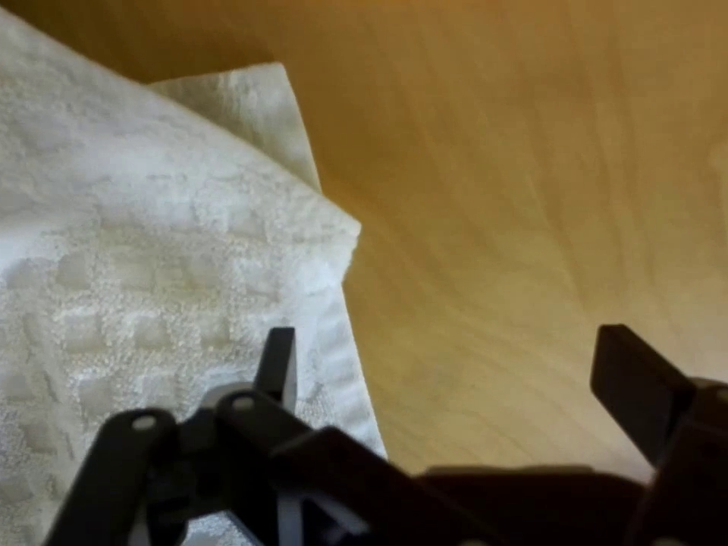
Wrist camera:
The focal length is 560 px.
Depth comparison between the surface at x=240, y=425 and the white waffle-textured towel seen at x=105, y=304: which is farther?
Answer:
The white waffle-textured towel seen at x=105, y=304
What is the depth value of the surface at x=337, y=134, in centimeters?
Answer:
18.7 centimeters
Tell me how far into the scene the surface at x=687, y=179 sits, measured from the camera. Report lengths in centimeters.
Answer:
20.0 centimeters
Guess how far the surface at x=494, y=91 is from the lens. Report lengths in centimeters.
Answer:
18.8 centimeters
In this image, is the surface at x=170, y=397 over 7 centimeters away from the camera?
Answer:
Yes
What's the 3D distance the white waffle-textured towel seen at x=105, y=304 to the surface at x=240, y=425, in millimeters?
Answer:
78 millimeters
